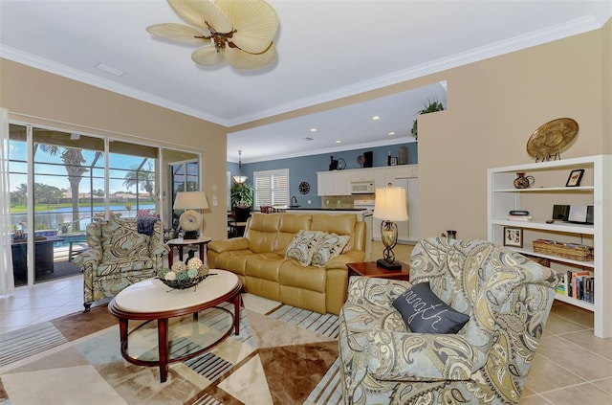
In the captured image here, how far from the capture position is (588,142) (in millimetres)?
2461

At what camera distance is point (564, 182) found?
2.57 m

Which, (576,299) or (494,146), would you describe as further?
(494,146)

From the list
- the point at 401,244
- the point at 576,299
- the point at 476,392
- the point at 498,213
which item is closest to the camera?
the point at 476,392

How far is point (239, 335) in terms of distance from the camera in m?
2.17

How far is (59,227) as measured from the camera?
12.2ft

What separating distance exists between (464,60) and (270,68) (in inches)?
94.2

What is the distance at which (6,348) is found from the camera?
202cm

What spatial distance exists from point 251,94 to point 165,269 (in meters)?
3.08

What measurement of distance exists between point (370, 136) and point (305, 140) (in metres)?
1.69

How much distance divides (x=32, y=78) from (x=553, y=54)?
5968mm

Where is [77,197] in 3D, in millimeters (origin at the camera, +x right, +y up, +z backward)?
(-3460, 73, -3844)

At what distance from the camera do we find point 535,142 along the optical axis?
260cm

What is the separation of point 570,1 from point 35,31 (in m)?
5.13

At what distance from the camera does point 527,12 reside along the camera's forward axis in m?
2.38

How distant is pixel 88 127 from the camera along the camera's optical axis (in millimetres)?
3621

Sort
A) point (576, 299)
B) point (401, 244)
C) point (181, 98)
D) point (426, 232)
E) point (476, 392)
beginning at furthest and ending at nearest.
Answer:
point (401, 244)
point (181, 98)
point (426, 232)
point (576, 299)
point (476, 392)

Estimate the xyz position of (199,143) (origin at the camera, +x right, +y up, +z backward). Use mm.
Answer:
(-2124, 1181, -5047)

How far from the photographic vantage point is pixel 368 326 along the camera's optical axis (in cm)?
143

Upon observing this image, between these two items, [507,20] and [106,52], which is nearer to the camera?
[507,20]

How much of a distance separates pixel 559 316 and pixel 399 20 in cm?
329

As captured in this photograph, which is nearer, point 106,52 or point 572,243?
point 572,243

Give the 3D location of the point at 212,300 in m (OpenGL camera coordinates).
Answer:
(-0.68, -0.72, -1.86)
